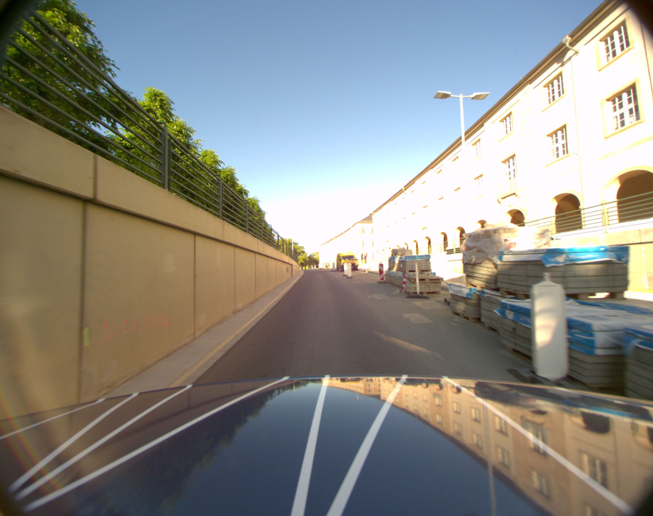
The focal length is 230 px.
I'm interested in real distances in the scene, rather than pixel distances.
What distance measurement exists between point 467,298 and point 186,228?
5.80m

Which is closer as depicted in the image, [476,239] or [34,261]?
[34,261]

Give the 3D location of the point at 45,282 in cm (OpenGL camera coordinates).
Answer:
(-255, -20, -207)

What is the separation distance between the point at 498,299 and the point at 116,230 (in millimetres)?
6072

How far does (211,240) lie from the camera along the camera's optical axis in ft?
16.2

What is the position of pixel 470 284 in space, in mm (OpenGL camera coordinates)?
(3142, -525, -5033)

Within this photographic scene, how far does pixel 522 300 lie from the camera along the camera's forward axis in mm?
3571

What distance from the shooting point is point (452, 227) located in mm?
27322

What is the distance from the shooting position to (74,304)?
2306 millimetres

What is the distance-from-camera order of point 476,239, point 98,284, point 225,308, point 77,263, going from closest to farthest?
point 77,263 < point 98,284 < point 476,239 < point 225,308

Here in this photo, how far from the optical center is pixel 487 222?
1007 inches

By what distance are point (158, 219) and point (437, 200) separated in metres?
32.9

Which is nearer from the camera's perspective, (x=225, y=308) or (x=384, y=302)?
(x=225, y=308)

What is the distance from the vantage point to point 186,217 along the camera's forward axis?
13.2 ft

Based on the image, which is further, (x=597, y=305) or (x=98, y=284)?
(x=597, y=305)

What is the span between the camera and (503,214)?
65.1 feet

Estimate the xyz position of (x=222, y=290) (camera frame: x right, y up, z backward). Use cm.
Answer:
(-258, -73, -562)

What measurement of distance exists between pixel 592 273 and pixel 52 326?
6.37 meters

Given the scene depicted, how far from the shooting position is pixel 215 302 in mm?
5204

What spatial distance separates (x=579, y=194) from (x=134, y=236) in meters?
21.7

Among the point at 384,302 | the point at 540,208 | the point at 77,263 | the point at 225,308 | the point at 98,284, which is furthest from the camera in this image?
the point at 540,208

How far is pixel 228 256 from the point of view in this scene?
5.90 meters

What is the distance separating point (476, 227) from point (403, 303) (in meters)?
20.8
